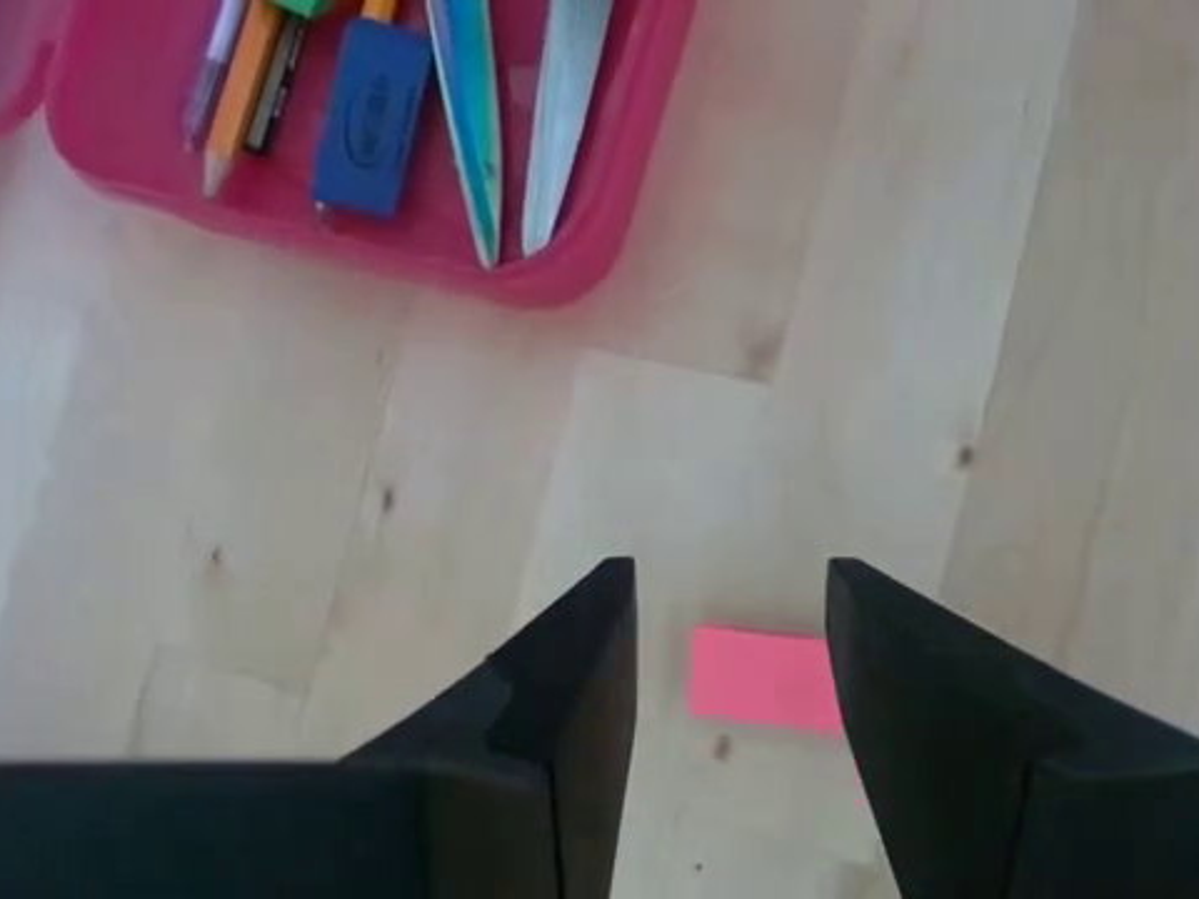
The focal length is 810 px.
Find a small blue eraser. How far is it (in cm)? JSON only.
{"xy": [385, 53], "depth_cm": 20.1}
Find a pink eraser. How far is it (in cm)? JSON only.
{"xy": [763, 673], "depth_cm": 17.5}
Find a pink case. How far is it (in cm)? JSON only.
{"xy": [96, 58], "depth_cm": 19.2}
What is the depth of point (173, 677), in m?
0.208
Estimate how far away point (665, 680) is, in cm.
18.5
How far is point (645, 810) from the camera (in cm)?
18.3
